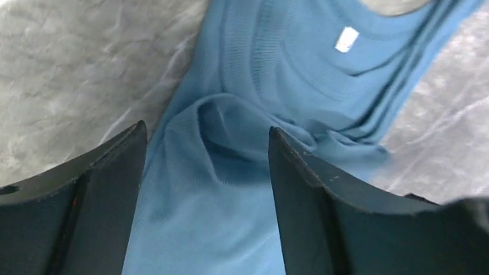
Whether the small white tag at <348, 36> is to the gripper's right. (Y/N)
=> Y
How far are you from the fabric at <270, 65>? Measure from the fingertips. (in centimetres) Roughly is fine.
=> roughly 8 cm
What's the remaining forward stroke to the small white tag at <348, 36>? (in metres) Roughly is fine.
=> roughly 0.10 m
